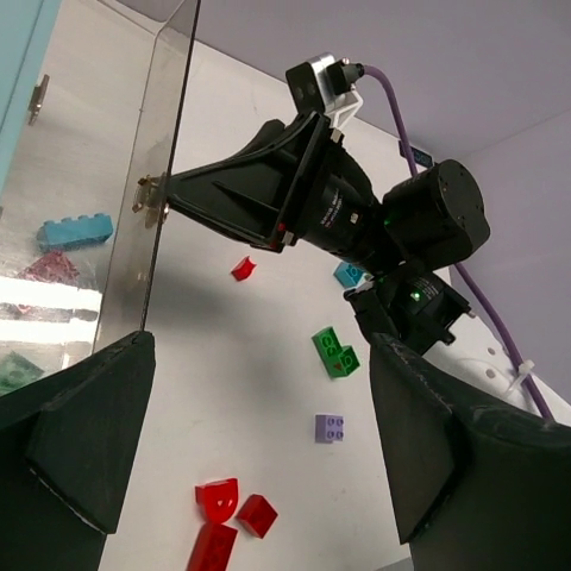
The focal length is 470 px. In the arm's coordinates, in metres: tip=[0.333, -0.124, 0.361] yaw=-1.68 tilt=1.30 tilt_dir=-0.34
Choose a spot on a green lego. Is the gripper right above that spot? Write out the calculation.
Green lego: at (17, 371)
Spot straight below the gripper: (16, 409)
Offset right in the image ~ -0.005 m
Offset up in the image ~ 0.033 m
Image right, in the arm's axes = (cos(yaw), sin(yaw)) = (cos(-1.68), sin(-1.68)) = (-0.109, -0.994)
Image up, in the arm's axes = (-sin(yaw), cos(yaw)) = (0.994, -0.109)
Move = offset right * image right + offset up * image up = -0.005 * (-0.109, -0.994) + 0.033 * (0.994, -0.109) = (0.033, 0.001) m
Goal = tip + move = (0.333, -0.124) + (0.033, 0.001) = (0.366, -0.123) m
Distance to move = sqrt(0.033**2 + 0.001**2) = 0.033 m
Lined up (within 0.02 m)? 0.033 >= 0.02, so no
